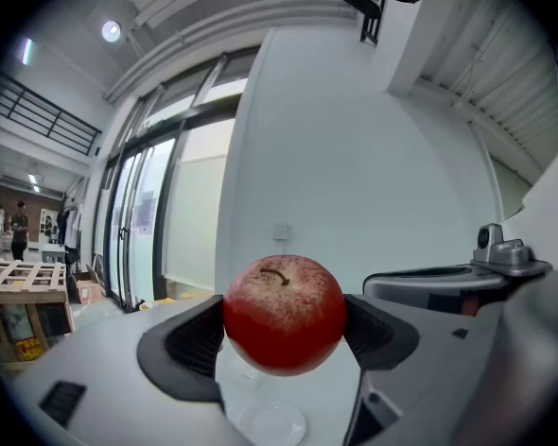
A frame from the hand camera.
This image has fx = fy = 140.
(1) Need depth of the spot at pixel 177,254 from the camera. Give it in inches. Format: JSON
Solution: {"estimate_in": 47.2}
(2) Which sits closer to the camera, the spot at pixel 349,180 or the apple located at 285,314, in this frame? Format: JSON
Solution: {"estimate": "apple located at 285,314"}
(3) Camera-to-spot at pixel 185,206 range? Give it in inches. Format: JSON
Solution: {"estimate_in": 49.3}
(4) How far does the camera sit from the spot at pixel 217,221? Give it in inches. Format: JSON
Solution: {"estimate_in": 30.0}
